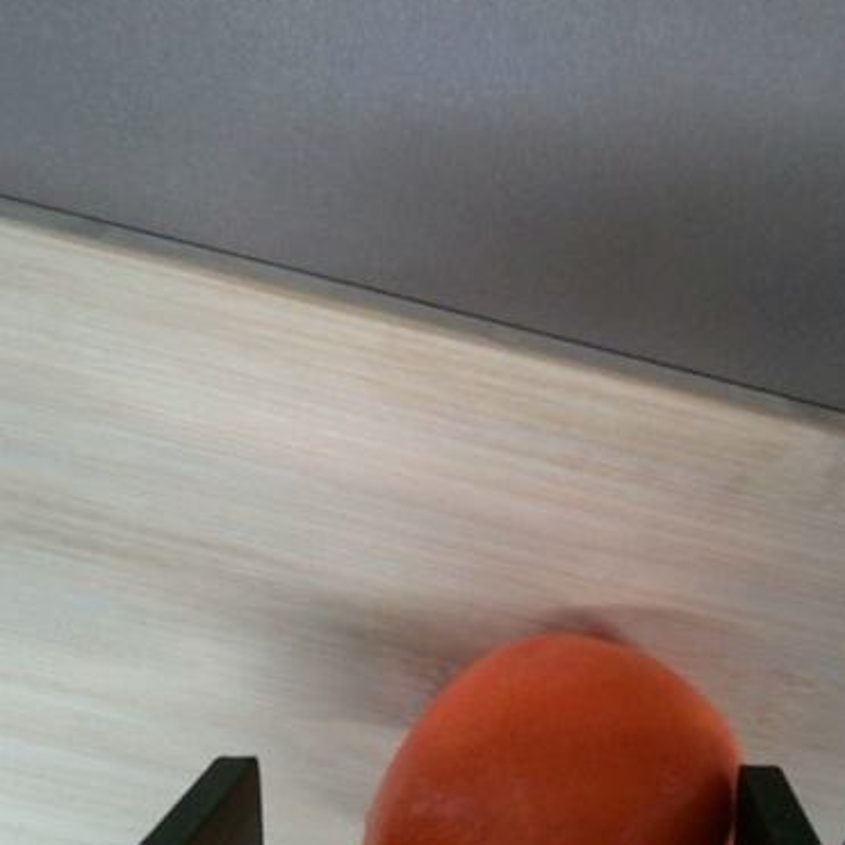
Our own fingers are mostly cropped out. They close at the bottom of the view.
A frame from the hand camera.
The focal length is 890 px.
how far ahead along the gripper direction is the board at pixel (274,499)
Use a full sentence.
The gripper's remaining advance to be level with the board at pixel (274,499) is 0.8 inches.
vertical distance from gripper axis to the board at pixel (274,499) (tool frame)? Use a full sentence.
The vertical component of the board at pixel (274,499)'s offset from the gripper axis, in the wrist image, is 2.3 inches up.
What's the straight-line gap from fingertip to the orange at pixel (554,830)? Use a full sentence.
The distance from the fingertips to the orange at pixel (554,830) is 1.3 inches.
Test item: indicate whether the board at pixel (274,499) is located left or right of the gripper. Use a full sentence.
The lateral correction needed for the board at pixel (274,499) is to the left.
